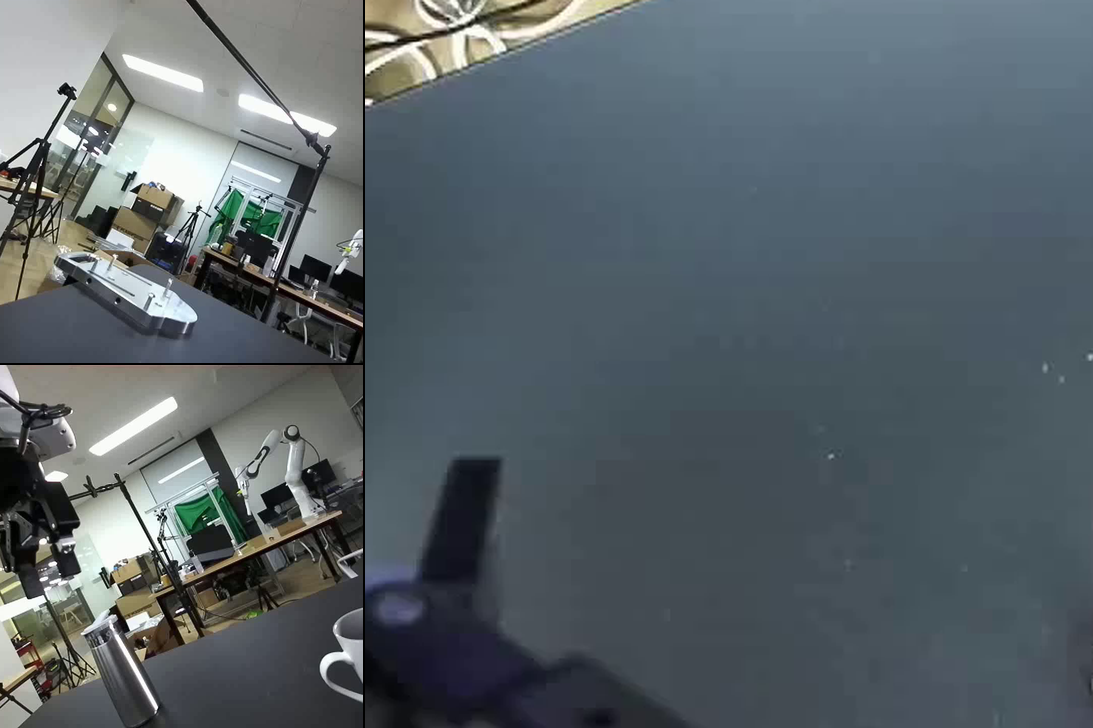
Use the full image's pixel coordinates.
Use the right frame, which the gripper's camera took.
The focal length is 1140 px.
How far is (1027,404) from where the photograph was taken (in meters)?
0.528

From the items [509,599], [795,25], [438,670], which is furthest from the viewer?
[509,599]

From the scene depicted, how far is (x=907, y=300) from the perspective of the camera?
512 millimetres

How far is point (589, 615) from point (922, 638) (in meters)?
0.158

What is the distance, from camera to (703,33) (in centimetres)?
47.8

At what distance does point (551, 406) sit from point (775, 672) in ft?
0.551

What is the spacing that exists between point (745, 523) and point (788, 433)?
0.153 ft

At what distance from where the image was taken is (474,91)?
0.472 metres

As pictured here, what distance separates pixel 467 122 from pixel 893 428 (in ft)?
0.761

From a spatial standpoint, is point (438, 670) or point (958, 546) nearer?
point (438, 670)

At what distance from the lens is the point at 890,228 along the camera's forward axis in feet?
1.653

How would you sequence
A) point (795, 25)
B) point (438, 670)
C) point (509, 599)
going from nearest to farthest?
point (438, 670) → point (795, 25) → point (509, 599)

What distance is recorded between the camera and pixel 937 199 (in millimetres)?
504

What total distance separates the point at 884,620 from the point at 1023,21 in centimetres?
27.3

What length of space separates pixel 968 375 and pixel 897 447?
0.148ft

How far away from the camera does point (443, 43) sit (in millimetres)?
1279

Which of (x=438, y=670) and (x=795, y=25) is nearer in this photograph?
(x=438, y=670)

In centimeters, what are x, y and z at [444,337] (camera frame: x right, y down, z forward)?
(-12.6, -1.2, 49.1)

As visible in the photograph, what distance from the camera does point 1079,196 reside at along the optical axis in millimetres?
511

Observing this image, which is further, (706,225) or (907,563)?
(907,563)

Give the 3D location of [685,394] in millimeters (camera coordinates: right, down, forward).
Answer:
(-20, 14, 509)

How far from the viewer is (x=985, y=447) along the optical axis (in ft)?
1.741

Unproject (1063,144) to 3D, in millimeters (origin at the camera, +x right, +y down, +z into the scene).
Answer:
(141, -93, 505)
